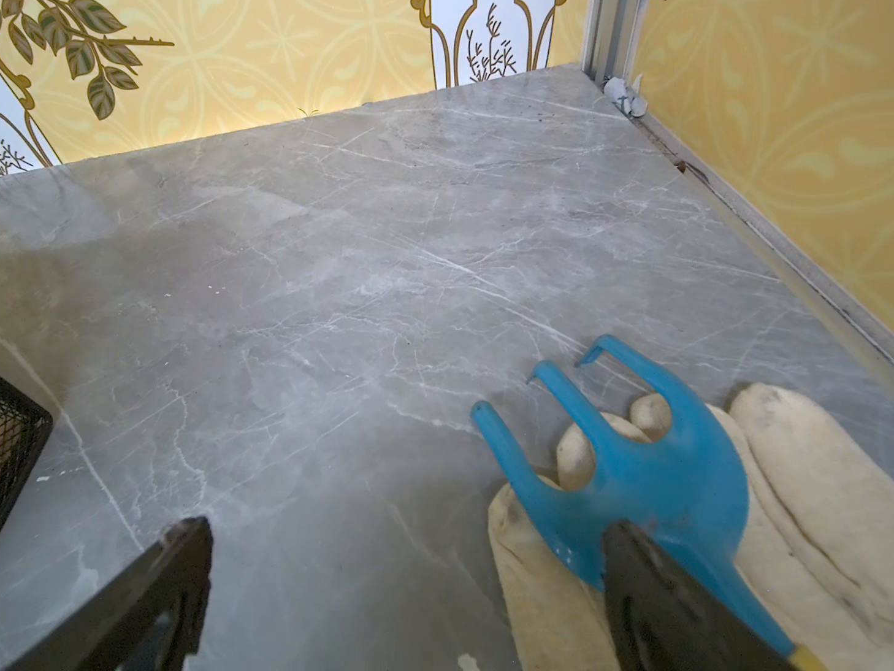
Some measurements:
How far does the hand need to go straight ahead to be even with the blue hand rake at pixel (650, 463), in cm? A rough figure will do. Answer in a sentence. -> The forward offset of the blue hand rake at pixel (650, 463) from the gripper's fingertips along the approach axis is 4 centimetres.
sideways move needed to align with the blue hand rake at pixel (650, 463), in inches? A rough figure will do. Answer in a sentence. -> The lateral shift required before the jaws line up with the blue hand rake at pixel (650, 463) is 3 inches to the right.
